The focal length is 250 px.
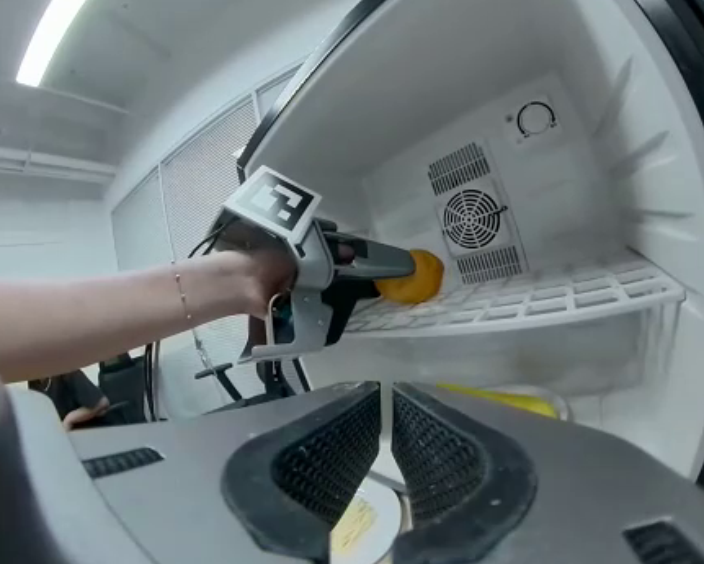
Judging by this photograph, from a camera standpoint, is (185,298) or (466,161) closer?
(185,298)

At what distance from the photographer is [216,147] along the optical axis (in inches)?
60.90

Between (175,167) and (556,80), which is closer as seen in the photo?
(556,80)

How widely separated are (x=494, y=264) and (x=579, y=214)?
12.3cm

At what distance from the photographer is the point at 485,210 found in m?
0.280

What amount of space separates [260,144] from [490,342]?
40.4 centimetres

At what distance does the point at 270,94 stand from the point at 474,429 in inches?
75.09

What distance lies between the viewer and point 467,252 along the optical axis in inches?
12.37

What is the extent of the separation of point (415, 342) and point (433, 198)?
247 millimetres

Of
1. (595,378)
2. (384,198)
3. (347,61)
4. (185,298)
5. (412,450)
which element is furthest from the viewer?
(384,198)

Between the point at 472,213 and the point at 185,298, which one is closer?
the point at 185,298

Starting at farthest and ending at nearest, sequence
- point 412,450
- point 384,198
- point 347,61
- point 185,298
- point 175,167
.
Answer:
point 175,167 → point 384,198 → point 185,298 → point 347,61 → point 412,450

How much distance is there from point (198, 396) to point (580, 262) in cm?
261.1

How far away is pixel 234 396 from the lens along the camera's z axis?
4.835 feet

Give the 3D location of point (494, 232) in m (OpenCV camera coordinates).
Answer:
(0.182, -0.062, 0.281)

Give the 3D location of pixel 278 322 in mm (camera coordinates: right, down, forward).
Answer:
(-58, 33, 195)

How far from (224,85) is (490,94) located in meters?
2.101

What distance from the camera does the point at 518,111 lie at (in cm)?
21.7

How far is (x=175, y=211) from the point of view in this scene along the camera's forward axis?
5.759 ft

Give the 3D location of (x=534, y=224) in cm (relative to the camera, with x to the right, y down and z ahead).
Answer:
(22.0, -6.8, 24.5)

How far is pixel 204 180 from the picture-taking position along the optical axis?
5.285 feet

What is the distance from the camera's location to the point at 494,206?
0.272 metres

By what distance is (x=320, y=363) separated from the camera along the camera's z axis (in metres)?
0.320
